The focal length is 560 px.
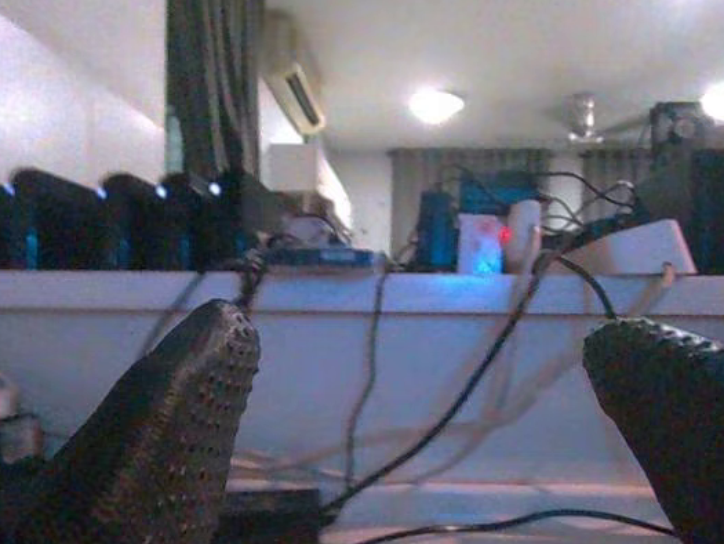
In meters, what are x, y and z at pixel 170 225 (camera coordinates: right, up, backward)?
(-0.200, 0.048, -0.594)

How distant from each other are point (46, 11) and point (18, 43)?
0.300ft

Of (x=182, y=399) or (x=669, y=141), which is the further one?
(x=669, y=141)

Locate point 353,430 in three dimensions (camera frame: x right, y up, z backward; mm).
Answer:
(-8, -144, -506)

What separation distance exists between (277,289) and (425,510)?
24.1cm

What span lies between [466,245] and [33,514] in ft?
1.72

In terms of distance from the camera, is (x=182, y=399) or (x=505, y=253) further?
(x=505, y=253)

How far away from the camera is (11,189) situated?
59.6 cm

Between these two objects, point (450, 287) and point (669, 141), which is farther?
point (669, 141)

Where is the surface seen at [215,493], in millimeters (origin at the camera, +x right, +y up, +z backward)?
(-22, -33, -82)

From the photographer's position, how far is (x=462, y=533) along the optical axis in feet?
1.59

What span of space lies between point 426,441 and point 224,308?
36.9 centimetres

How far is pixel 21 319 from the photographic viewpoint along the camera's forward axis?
0.56 meters

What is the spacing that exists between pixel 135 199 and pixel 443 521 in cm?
45.5

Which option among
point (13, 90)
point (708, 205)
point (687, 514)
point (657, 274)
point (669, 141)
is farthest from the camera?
point (13, 90)

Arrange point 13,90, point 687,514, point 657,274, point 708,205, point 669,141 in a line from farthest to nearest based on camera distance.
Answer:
point 13,90, point 669,141, point 708,205, point 657,274, point 687,514

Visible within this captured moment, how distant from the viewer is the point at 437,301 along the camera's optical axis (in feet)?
1.65

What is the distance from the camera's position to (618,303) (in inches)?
19.12

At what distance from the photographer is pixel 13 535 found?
0.182 ft

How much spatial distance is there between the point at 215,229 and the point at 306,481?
0.26 metres

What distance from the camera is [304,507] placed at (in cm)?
47.1

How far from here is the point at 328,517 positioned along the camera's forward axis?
18.91 inches

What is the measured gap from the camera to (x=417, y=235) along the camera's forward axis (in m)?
0.58
